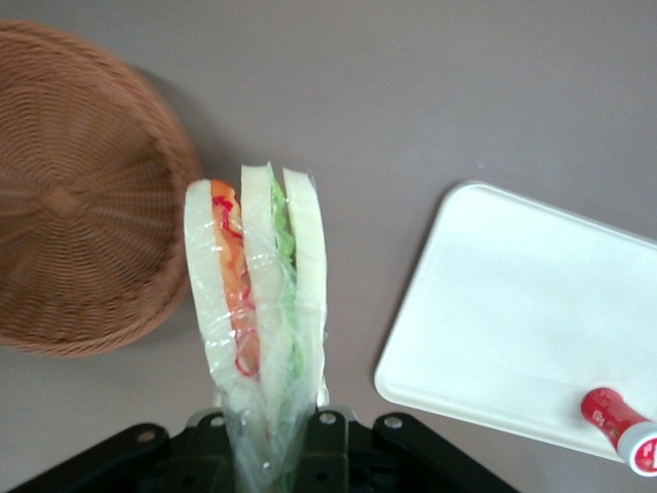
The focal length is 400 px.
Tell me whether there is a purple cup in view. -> No, there is no purple cup in view.
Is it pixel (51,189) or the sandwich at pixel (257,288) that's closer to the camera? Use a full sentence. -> Checking pixel (51,189) against the sandwich at pixel (257,288), the one with less depth is the sandwich at pixel (257,288).
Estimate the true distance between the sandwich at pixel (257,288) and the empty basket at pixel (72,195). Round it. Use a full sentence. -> The Euclidean distance from the sandwich at pixel (257,288) to the empty basket at pixel (72,195) measures 34 cm.
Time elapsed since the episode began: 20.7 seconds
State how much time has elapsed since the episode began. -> 20.7 seconds have elapsed since the episode began.
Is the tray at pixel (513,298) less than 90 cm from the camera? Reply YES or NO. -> YES
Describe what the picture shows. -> A black gripper is at a wrapped sandwich above a grey surface, with a round brown wicker basket on the left and a white tray with a small red and white bottle-like object on the right.
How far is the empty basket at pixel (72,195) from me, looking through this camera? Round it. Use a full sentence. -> Relative to the camera, the empty basket at pixel (72,195) sits at a depth of 38 cm.
